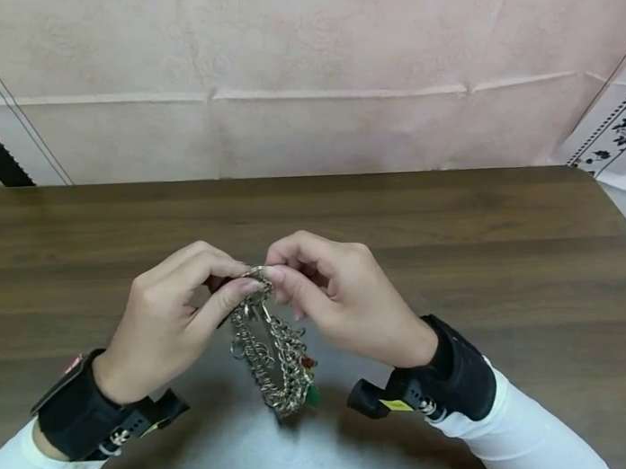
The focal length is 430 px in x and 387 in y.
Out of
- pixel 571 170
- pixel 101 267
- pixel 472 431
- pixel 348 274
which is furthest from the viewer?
pixel 571 170

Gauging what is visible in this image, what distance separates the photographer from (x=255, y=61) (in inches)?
20.06

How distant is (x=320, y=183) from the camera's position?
708 millimetres

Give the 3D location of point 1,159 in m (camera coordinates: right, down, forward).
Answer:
(-0.454, -0.121, 0.612)

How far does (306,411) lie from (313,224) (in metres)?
0.291

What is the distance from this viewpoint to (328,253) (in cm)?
28.4

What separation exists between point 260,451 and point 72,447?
0.191 metres

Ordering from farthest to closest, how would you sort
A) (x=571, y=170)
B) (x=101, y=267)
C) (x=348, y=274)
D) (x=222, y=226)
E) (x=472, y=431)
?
(x=571, y=170) → (x=222, y=226) → (x=101, y=267) → (x=472, y=431) → (x=348, y=274)

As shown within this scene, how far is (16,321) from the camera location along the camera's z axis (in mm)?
507

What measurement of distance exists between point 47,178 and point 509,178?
744mm

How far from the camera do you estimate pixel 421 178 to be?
715 millimetres

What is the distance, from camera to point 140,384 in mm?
288

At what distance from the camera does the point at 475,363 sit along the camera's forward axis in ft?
0.968

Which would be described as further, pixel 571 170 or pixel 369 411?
pixel 571 170

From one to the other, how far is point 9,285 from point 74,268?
0.079m

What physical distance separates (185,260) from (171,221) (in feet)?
1.226

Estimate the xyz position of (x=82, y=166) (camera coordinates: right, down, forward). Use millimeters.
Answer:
(-351, -115, 641)

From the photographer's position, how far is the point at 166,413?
0.340m

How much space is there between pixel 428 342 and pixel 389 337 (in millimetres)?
32

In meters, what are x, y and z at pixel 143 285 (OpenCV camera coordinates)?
(-0.113, 0.037, 0.282)

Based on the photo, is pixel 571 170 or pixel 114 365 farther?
pixel 571 170

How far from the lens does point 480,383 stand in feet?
0.953

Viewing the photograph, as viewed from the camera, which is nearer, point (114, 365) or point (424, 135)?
point (114, 365)
